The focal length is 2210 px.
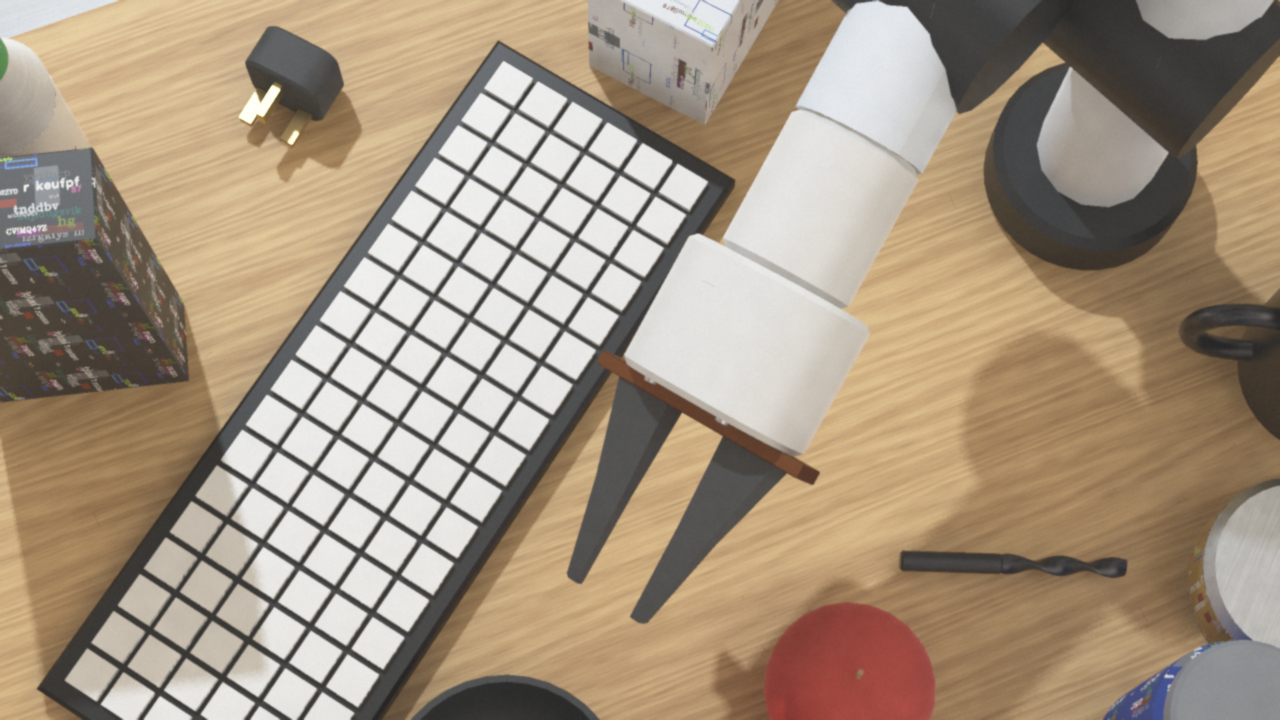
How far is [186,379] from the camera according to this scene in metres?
0.988

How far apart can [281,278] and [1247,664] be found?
0.456 meters

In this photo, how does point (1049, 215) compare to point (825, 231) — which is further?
point (1049, 215)

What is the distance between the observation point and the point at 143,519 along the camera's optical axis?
973 mm

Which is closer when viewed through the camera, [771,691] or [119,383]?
[771,691]

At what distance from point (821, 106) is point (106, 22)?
1.299 feet

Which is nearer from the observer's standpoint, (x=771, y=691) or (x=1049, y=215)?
(x=771, y=691)

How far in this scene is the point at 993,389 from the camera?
99.6 centimetres

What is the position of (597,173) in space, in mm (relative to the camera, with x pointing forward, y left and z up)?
(1005, 19, 85)

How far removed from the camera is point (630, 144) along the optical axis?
1.010m

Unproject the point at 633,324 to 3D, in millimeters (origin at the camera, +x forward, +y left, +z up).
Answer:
(988, 3, 16)

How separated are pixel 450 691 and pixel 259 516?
0.382 feet

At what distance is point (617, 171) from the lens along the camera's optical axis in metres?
1.009

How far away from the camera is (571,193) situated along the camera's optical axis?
100.2 centimetres

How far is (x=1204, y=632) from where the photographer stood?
96.0 centimetres

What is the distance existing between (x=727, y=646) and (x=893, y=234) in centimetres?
20.7

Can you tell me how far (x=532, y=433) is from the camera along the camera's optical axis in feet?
3.181

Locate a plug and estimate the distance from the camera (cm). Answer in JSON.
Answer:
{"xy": [290, 81], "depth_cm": 99.4}
